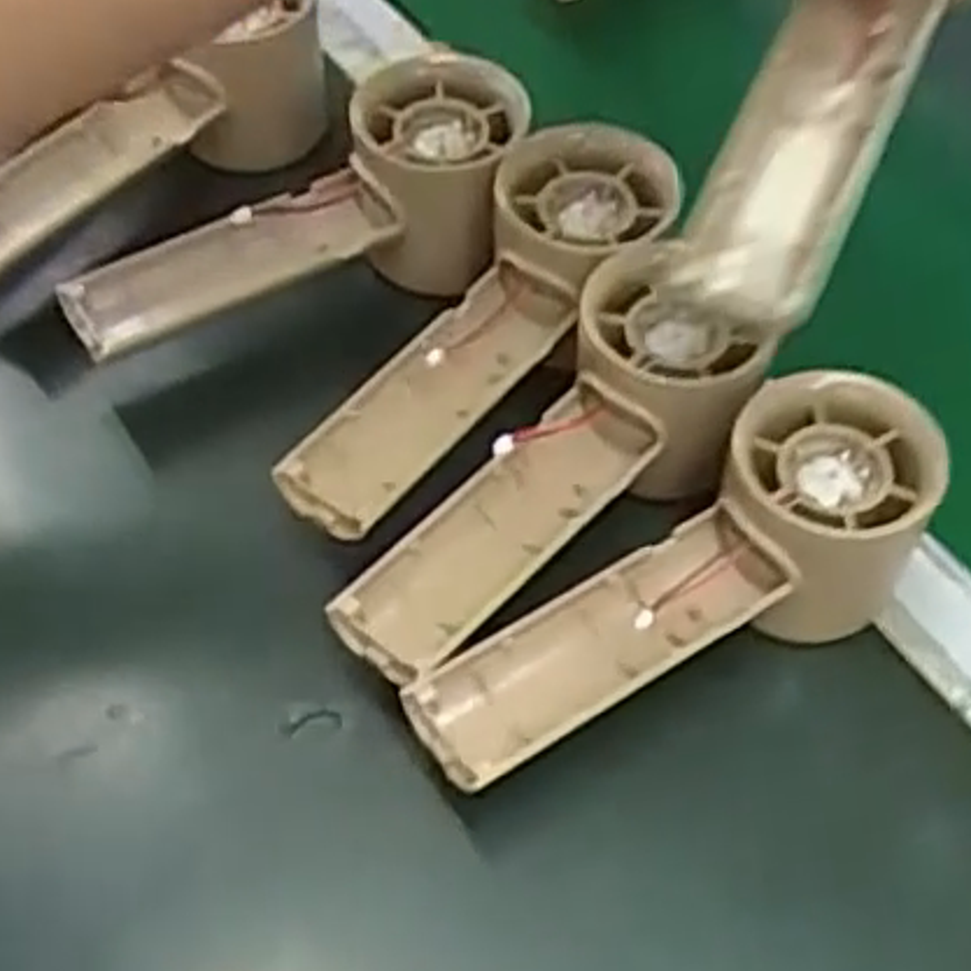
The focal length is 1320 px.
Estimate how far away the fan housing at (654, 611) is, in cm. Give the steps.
Endpoints: (465, 795), (921, 406)
True size ≈ 16.2 cm
Apparent size = sqrt((921 - 465)^2 + (795 - 406)^2) = 599 px
Depth = focal length * true size / apparent size = 1320 * 16.2 / 599 = 35.7 cm
